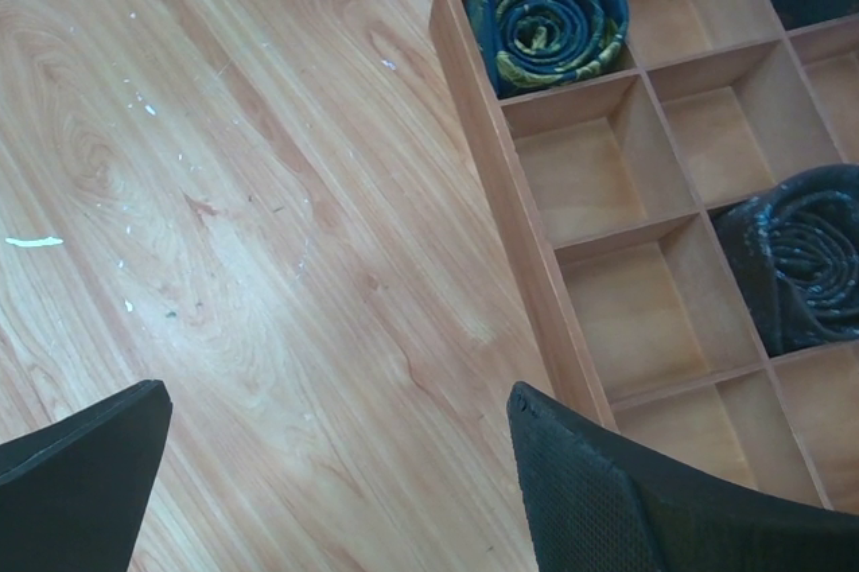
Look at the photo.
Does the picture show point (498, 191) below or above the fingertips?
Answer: above
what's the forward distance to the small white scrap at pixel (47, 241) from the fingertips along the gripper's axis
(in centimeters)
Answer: 17.4
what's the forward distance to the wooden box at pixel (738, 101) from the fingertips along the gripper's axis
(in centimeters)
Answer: 25.4
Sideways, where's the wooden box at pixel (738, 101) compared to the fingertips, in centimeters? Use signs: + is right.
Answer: +24.4
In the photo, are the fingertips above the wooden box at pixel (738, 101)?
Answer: no
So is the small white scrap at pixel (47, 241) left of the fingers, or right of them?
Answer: left
